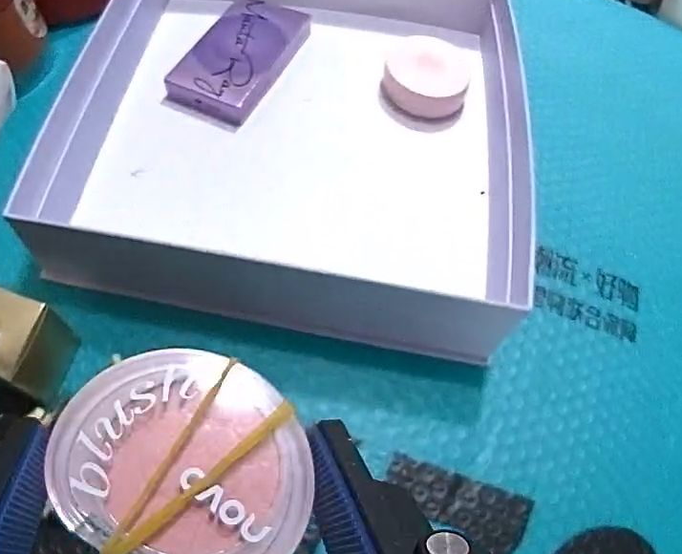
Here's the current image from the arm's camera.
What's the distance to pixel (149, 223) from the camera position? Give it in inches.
11 inches
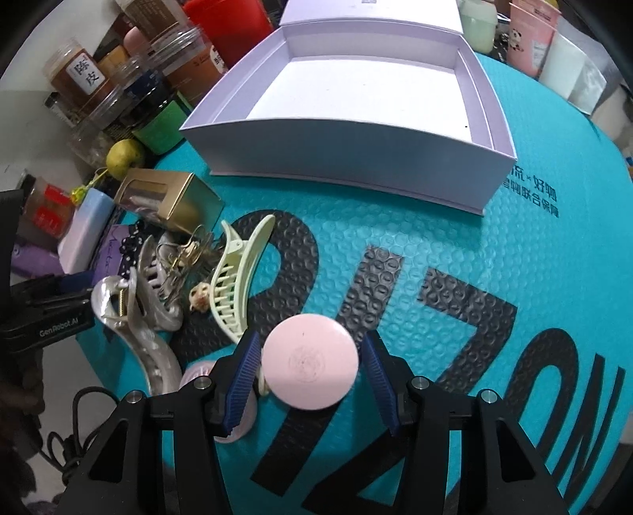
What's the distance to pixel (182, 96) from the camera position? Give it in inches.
8 inches
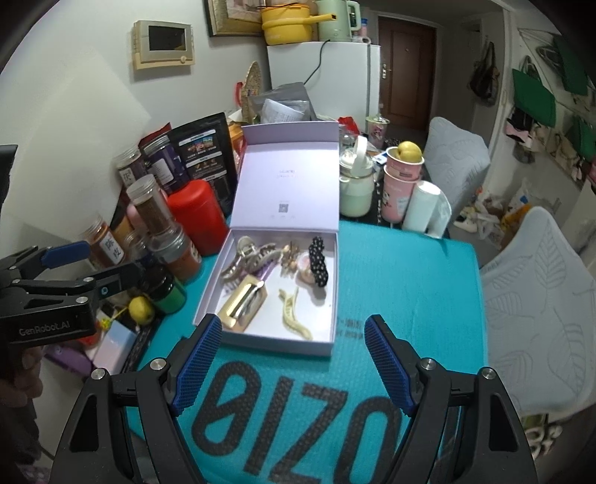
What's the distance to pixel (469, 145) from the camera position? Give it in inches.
21 inches
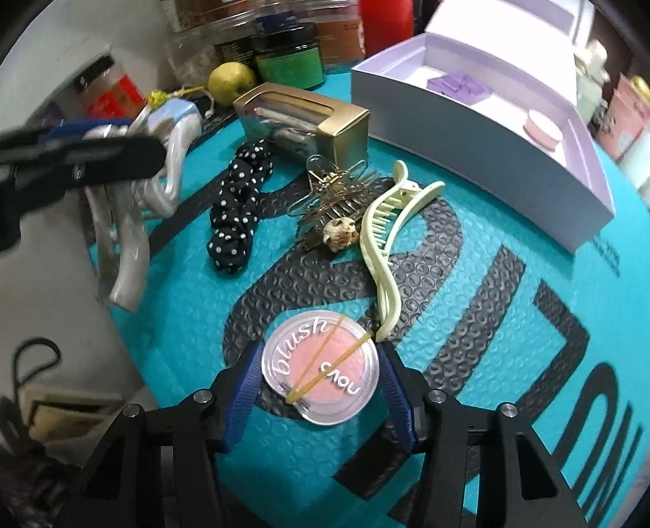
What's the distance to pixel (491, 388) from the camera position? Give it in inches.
4 inches
